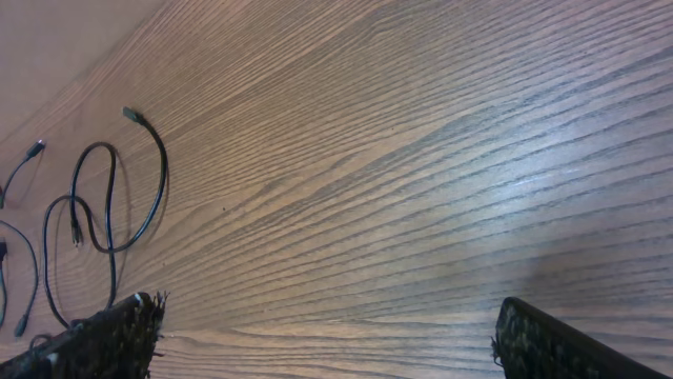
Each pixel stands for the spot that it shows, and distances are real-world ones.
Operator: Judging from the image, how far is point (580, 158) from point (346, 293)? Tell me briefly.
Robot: Around 17.2 cm.
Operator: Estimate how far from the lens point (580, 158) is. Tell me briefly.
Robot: 18.6 cm, roughly.
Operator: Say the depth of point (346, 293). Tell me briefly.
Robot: Close to 25.4 cm.
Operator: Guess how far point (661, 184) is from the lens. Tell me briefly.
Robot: Approximately 16.8 cm.
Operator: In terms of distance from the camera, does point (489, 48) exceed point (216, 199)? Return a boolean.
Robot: False
